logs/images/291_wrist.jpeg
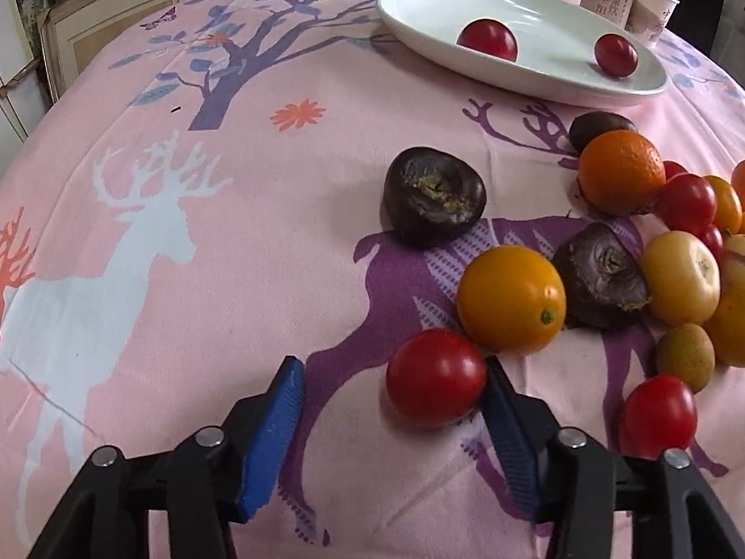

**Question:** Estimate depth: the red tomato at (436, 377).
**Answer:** 101 millimeters

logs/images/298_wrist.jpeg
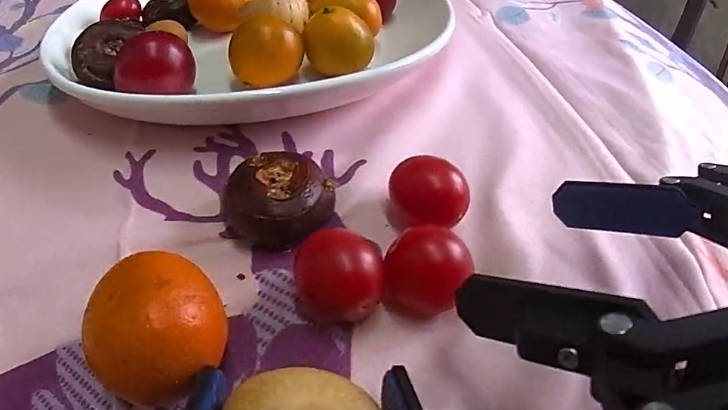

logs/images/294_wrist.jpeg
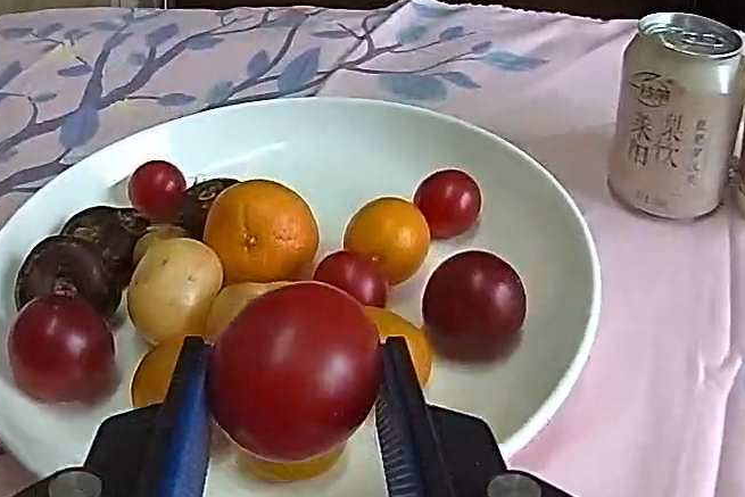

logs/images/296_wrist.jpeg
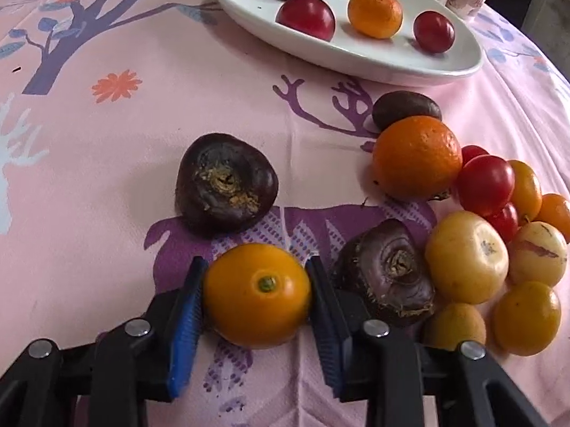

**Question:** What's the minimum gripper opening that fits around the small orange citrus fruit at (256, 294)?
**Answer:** 34 millimeters

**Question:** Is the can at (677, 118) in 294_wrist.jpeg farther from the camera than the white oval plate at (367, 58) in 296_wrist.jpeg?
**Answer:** yes

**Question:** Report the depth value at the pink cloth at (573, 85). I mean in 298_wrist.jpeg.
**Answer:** 247 millimeters

